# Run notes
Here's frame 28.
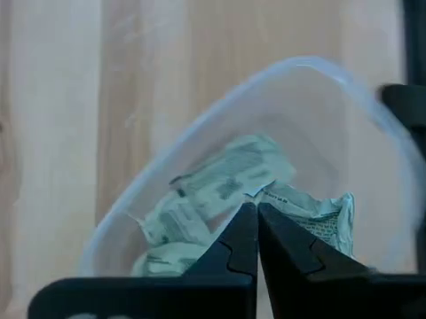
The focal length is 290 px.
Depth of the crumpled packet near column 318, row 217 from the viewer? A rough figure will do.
11 cm
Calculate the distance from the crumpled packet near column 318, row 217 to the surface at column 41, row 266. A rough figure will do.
13 cm
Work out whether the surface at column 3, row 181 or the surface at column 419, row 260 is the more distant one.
The surface at column 419, row 260
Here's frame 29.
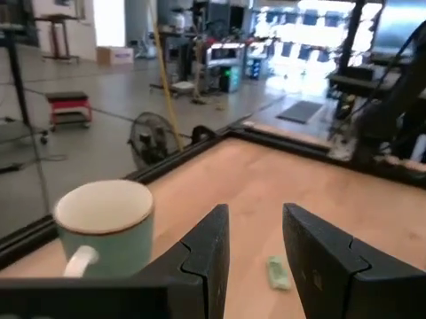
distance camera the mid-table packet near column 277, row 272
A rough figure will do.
38 cm
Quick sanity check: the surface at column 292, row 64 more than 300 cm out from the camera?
Yes
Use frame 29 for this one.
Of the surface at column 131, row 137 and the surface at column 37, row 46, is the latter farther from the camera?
Yes
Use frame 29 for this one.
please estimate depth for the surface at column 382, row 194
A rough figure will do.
59 cm
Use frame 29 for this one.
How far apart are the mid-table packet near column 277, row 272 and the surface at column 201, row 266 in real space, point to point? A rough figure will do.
35 cm
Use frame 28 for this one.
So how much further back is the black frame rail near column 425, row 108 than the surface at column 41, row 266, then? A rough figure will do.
3 cm
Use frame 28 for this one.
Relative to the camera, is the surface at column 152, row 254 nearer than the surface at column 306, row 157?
Yes
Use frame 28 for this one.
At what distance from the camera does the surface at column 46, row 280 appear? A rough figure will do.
13 cm
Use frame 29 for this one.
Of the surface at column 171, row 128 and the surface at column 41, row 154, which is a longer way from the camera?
The surface at column 41, row 154
